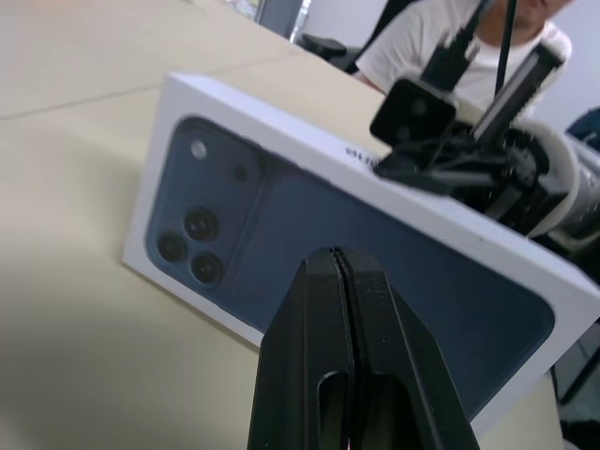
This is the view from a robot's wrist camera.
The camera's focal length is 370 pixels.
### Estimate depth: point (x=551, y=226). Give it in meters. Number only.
0.179

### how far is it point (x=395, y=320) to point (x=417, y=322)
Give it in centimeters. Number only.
0.6

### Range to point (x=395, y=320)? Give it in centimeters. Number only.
6.6

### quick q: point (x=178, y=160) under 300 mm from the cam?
Yes.

